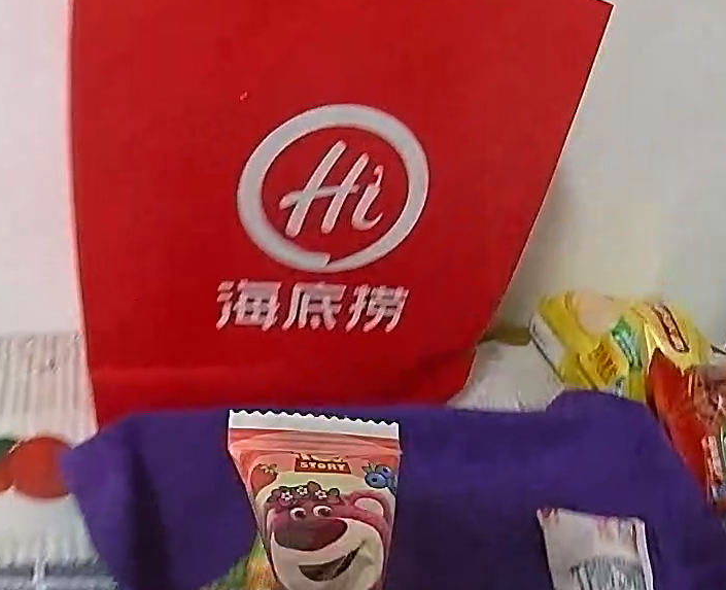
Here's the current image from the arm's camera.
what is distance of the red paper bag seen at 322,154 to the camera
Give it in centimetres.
Approximately 26.3 cm.
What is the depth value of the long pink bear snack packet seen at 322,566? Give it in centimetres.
Looks like 10.1 cm.
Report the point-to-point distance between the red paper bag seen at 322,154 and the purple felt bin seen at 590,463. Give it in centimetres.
Approximately 24.9 cm.
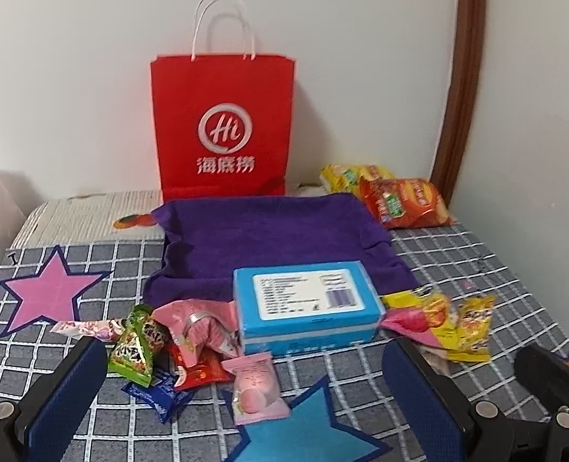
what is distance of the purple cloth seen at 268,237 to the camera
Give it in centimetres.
Approximately 51.9 cm.
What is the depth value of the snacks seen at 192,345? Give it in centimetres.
Looks like 29.1 cm.
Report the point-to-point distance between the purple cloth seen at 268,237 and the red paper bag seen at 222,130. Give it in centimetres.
Approximately 18.6 cm.
